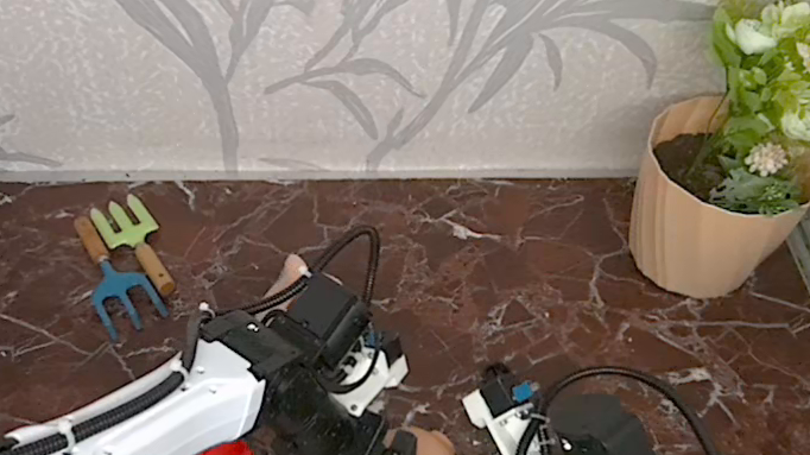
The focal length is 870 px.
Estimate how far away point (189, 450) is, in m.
0.581
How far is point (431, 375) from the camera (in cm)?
103.2
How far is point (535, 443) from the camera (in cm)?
76.1
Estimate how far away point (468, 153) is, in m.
1.249
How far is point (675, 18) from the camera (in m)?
1.087
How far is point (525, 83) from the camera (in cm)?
116.0
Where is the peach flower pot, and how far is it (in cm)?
(685, 240), 100.4 cm
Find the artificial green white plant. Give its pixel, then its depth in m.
(797, 84), 0.889 m
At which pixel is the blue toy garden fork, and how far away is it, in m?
(111, 284), 1.100 m
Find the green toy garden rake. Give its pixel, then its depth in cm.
(135, 233), 115.9 cm
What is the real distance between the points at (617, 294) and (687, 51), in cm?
32.6
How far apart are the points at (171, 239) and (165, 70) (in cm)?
22.0
